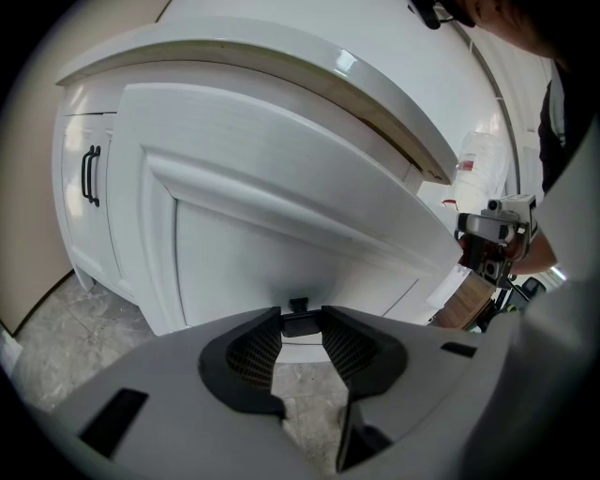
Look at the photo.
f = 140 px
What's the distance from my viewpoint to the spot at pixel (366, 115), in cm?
It's about 14.1 centimeters away.
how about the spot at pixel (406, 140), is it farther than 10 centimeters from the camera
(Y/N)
Y.
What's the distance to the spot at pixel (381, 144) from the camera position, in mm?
About 169 millimeters from the camera.
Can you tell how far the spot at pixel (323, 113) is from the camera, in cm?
The depth is 14.2 centimeters.
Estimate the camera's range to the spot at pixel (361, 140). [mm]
Roughly 163 millimeters.
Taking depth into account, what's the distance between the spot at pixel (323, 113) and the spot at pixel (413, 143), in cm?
13.3 centimeters
